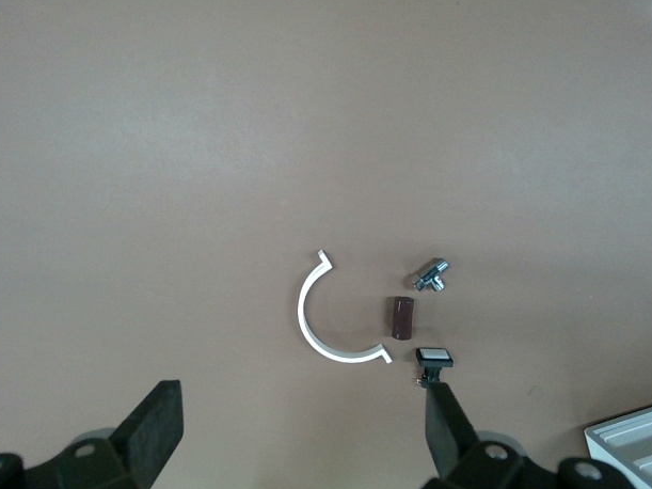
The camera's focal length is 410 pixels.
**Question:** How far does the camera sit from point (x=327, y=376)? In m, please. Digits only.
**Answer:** 0.647

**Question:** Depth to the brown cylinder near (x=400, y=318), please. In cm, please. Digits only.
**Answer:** 61.7

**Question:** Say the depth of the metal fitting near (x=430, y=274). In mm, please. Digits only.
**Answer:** 613

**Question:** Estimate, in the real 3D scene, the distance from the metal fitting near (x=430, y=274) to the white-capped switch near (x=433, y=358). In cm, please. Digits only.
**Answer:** 12.7

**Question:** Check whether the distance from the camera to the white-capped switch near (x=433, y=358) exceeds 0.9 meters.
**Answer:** no

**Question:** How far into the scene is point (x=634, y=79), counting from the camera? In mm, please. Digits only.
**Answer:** 601

